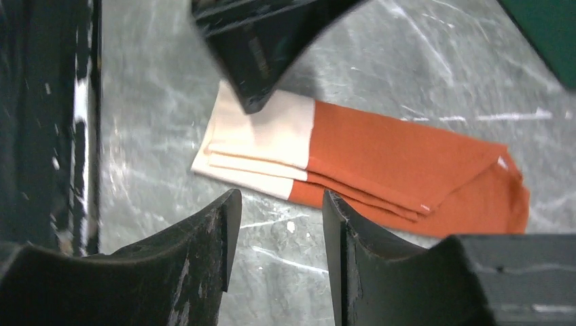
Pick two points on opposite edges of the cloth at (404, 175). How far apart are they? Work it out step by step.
Actual size ≈ 29.0 cm
Endpoints: (207, 128), (528, 205)
Apparent size = √((528 - 207)² + (205 - 128)²) = 330 px
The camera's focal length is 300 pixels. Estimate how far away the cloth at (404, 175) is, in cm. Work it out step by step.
Distance from the camera = focal length × actual size / apparent size = 300 × 29.0 / 330 = 26.4 cm
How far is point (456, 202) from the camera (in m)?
0.262
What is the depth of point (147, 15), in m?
0.235
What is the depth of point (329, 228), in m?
0.117
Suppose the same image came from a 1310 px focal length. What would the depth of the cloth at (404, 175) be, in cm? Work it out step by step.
Distance from the camera = focal length × actual size / apparent size = 1310 × 29.0 / 330 = 115.1 cm
